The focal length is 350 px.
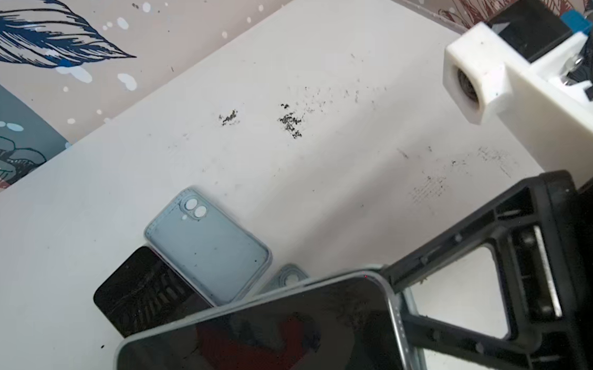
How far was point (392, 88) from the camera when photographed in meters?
0.484

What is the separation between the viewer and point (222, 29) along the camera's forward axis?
0.635 meters

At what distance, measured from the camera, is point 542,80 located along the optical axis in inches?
4.86

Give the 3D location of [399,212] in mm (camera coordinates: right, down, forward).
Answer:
(118, 29, 383)

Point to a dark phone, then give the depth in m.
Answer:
(141, 288), 0.412 m

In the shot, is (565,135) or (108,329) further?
(108,329)

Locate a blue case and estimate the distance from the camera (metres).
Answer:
[212,256], 0.416 metres

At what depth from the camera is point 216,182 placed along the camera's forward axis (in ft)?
1.558

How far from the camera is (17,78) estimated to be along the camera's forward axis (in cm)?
52.8

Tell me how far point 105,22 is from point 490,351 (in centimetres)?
59.6

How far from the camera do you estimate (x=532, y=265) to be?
0.107 m

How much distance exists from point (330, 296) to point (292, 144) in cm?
36.0

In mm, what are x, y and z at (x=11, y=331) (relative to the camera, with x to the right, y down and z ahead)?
(-289, 145, 439)

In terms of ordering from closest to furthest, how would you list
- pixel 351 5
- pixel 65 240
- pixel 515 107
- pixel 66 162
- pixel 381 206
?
pixel 515 107
pixel 381 206
pixel 65 240
pixel 66 162
pixel 351 5

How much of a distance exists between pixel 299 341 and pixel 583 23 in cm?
16.7

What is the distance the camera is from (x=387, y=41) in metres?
0.540

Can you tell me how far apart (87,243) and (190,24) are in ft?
1.103

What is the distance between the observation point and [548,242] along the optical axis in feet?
0.330

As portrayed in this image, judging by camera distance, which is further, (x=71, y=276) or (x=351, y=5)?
(x=351, y=5)
